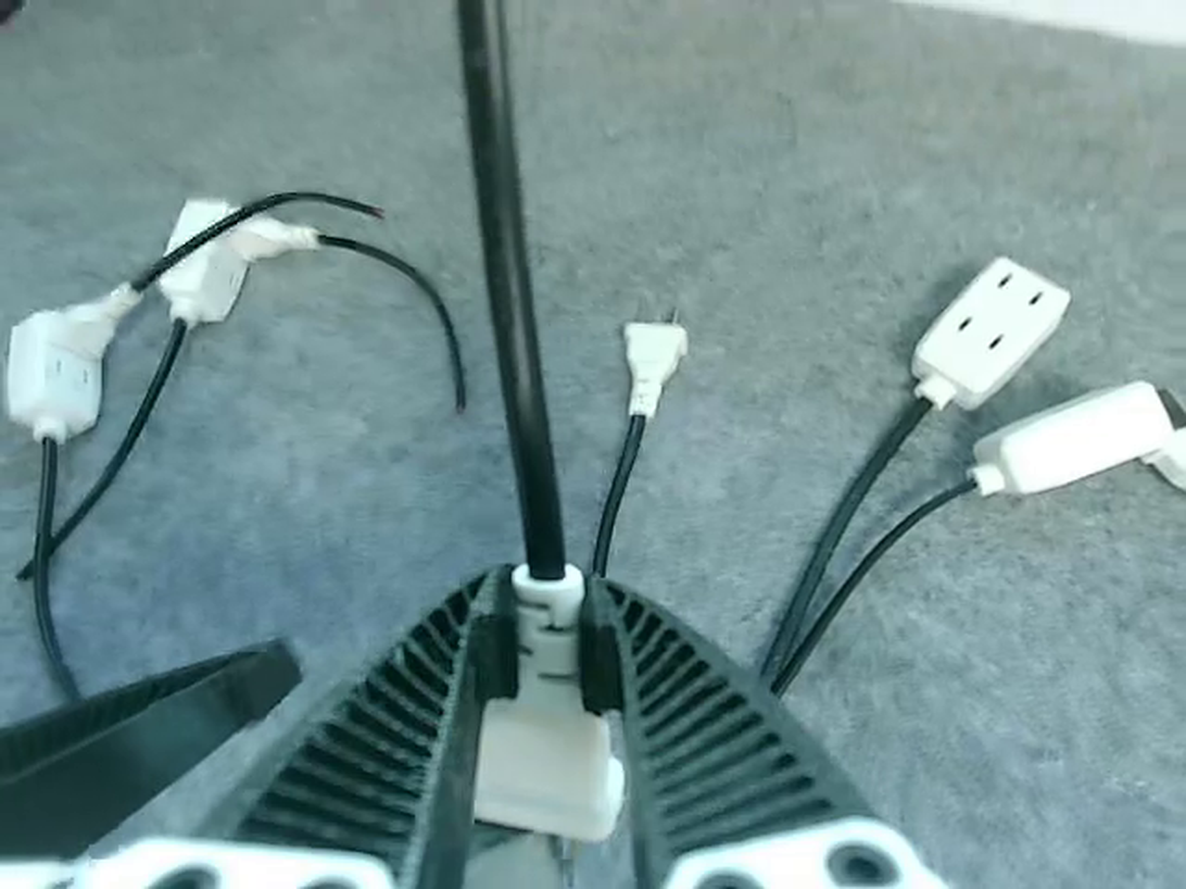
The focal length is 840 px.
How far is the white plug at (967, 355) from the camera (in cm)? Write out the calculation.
Physical span ≈ 6.2 cm
Opposite edges: (928, 399), (1040, 276)
Span in pixels = √((1040 − 928)² + (399 − 276)²) = 166 px
Distance from the camera = focal length × physical span / span in pixels = 840 × 6.2 / 166 = 31.4 cm
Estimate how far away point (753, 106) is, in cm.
40.9
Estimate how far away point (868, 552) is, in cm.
28.8
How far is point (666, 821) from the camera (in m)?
0.084
